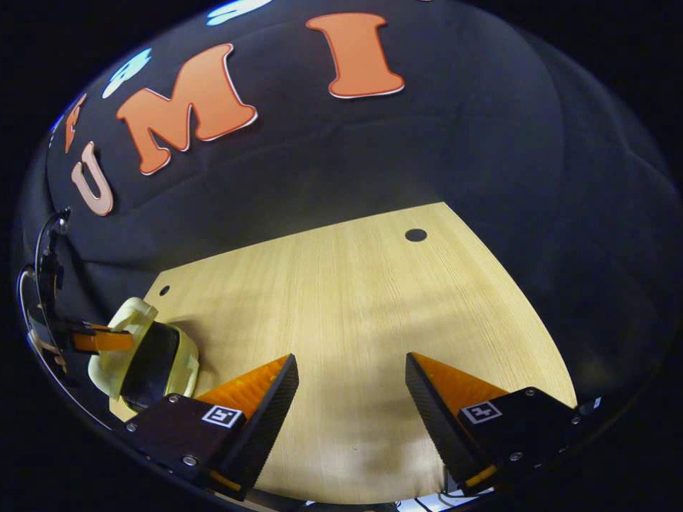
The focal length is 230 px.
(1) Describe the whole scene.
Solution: A wide-angle view looks over a light wood-grain tabletop in front of a dark cloth backdrop with colourful letters on it. Two black and orange gripper fingers reach in from the bottom, and a pale yellow and black object sits at the left side of the table, with another orange-tipped device next to it.
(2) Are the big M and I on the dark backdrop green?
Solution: No, they are orange.
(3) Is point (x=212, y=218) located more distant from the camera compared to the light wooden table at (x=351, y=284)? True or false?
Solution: true
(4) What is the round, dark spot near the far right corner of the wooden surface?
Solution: It looks like a cable hole in the tabletop.
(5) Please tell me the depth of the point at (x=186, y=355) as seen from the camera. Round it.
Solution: approx. 33 centimeters
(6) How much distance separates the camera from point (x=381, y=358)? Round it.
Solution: approx. 32 centimeters
